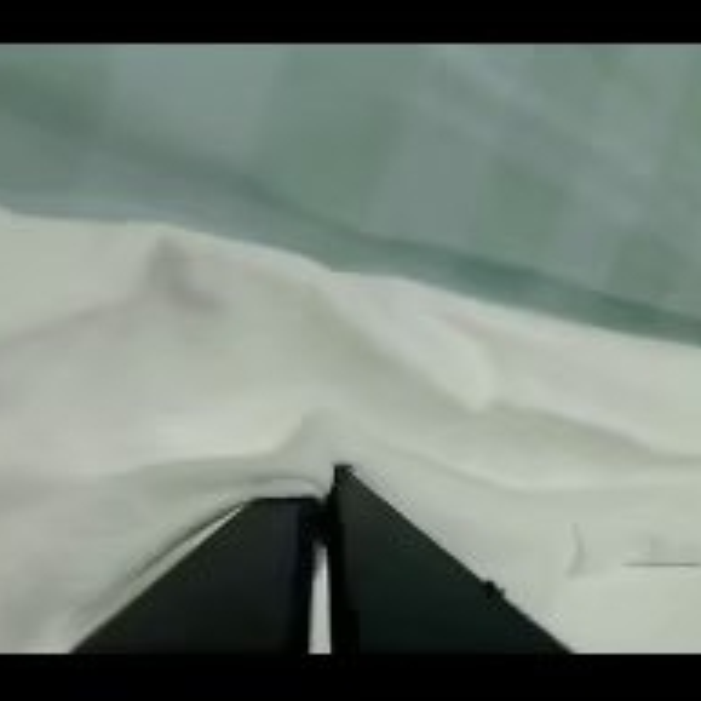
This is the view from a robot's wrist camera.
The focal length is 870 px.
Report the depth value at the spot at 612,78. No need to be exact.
The spot at 612,78 sits about 29 cm away.
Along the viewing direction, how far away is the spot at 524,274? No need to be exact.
29 cm or so.
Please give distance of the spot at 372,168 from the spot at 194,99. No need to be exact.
Roughly 6 cm.
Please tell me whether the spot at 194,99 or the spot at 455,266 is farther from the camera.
Looks like the spot at 455,266.
